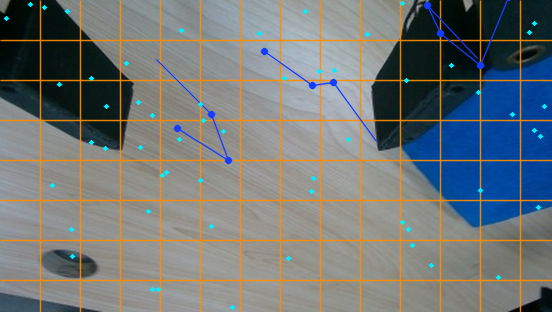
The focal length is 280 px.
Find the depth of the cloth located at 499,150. About 19.7 cm
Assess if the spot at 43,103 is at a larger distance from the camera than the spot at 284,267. No
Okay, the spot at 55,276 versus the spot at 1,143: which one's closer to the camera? The spot at 1,143
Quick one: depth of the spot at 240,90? About 17.7 cm
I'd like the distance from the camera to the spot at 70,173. About 20.7 cm
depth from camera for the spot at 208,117 About 18.6 cm
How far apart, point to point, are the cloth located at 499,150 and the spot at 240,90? About 18.4 cm
